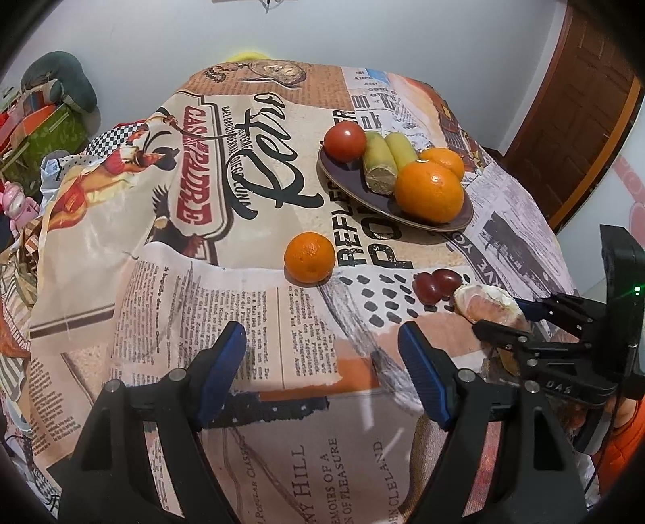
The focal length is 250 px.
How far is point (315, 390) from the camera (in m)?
0.14
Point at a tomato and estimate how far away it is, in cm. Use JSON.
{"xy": [345, 136], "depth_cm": 24.0}
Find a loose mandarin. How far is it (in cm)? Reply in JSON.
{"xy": [309, 256], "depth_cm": 16.6}
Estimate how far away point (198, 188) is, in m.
0.23
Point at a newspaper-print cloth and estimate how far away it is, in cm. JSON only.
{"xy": [161, 302], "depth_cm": 13.5}
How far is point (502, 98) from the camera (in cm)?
120.7
